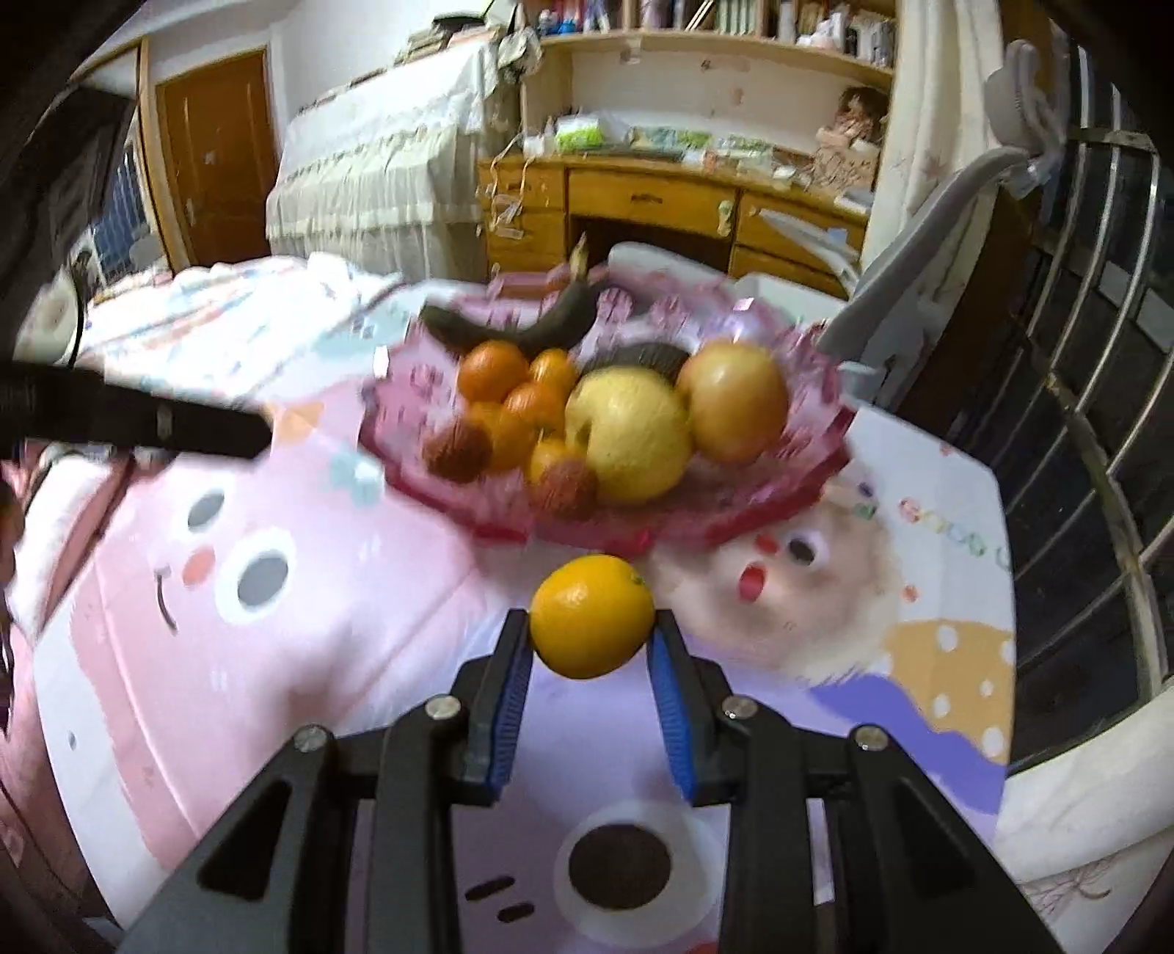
### Estimate how far the small round orange mandarin @ [591, 615] lies from the cartoon-printed pink tablecloth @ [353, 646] in the physical scene. Use a full sentence.
The estimated distance from the small round orange mandarin to the cartoon-printed pink tablecloth is 16 centimeters.

### Could you figure out which of the small round orange mandarin and the cartoon-printed pink tablecloth is farther away? Use a full sentence.
When the small round orange mandarin and the cartoon-printed pink tablecloth are compared by camera distance, the farther is the cartoon-printed pink tablecloth.

### Looking at the small round orange mandarin, how wide is it? Use a full sentence.
The true width of the small round orange mandarin is 3 centimeters.

